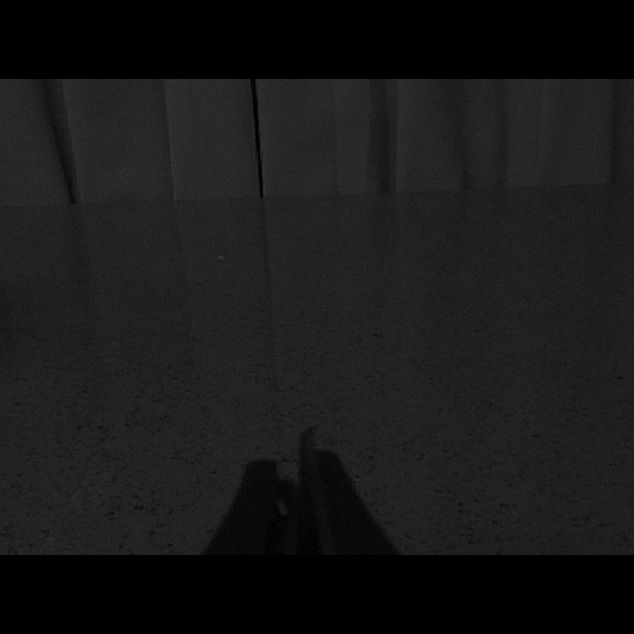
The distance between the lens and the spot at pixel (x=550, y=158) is 74 centimetres.
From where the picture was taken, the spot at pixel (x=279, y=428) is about 35 centimetres away.
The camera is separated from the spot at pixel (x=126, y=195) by 78 centimetres.
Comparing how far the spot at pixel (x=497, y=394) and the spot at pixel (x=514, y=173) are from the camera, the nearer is the spot at pixel (x=497, y=394).
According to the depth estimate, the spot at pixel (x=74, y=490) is 31 centimetres from the camera.
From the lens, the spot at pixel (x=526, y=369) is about 39 centimetres away.
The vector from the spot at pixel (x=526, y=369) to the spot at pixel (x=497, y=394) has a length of 3 centimetres.
